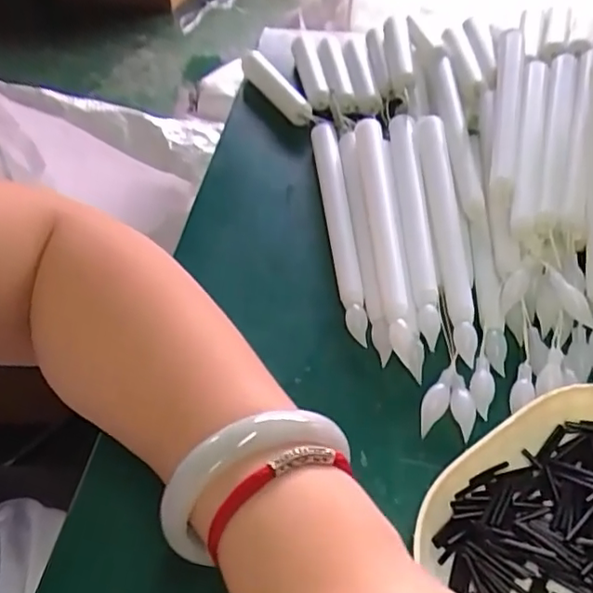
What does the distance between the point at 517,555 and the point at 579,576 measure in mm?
22

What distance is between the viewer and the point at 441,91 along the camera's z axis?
0.44m

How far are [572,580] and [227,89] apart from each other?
694 mm

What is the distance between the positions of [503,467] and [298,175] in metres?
0.23

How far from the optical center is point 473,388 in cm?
26.6

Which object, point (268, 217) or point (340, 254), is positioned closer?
point (340, 254)

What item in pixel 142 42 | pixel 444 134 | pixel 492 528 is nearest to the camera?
pixel 492 528

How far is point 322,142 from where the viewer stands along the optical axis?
1.277ft

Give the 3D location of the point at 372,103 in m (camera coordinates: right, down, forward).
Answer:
(0.054, -0.136, 0.416)

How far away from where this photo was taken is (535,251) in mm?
300

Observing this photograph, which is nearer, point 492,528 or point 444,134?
point 492,528

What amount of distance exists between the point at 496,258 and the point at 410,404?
92mm

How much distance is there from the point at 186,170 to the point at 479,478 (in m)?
0.29

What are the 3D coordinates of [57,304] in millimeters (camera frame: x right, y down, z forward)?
(-101, 3, 248)

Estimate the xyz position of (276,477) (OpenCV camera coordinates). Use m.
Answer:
(-0.006, 0.053, 0.173)

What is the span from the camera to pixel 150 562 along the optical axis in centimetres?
21.6

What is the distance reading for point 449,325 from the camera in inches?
11.26

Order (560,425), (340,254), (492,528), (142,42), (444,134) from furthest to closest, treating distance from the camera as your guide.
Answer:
(142,42) > (444,134) > (340,254) > (560,425) > (492,528)

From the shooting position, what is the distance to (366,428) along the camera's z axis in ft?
0.88

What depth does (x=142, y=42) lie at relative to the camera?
7.291 feet

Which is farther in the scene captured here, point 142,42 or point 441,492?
point 142,42

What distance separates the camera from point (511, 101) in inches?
14.36

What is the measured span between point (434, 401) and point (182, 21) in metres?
2.60
